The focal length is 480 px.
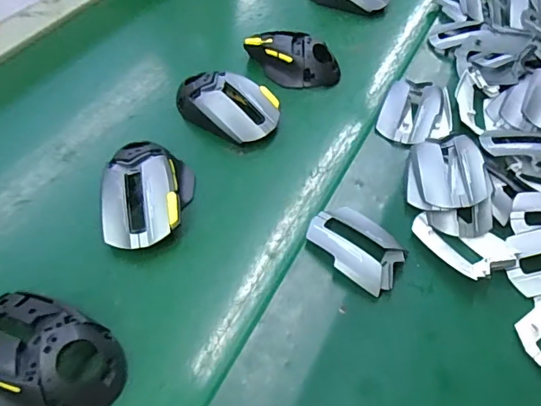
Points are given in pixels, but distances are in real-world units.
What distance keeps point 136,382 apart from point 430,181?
27.5 cm

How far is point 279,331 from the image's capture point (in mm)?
346

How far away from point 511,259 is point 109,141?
375 millimetres

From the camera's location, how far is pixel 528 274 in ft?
1.207

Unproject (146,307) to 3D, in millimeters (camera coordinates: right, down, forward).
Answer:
(-91, 77, 361)

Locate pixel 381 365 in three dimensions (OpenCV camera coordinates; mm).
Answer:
(79, 115, 335)

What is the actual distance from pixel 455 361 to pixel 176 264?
22.2 cm

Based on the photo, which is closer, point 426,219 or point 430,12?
point 426,219

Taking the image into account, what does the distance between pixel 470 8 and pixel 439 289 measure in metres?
0.407

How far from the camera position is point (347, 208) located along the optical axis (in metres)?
0.402

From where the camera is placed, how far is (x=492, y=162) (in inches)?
17.55

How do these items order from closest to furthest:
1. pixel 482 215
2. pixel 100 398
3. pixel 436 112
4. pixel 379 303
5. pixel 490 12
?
pixel 100 398 < pixel 379 303 < pixel 482 215 < pixel 436 112 < pixel 490 12

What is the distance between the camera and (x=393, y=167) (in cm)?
44.4

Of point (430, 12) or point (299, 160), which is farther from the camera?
point (430, 12)

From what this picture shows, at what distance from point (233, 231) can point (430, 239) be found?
0.544ft

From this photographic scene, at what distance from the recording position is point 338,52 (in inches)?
22.83

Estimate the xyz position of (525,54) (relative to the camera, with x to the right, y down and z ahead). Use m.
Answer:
(0.271, -0.158, 0.492)

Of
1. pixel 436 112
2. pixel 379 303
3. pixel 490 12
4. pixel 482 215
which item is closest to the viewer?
pixel 379 303

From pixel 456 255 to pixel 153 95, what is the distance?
13.59 inches

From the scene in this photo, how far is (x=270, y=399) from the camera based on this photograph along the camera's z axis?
317mm

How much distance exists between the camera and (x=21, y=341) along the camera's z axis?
315mm

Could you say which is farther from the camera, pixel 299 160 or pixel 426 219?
pixel 299 160

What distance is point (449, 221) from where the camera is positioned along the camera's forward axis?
39.7 centimetres
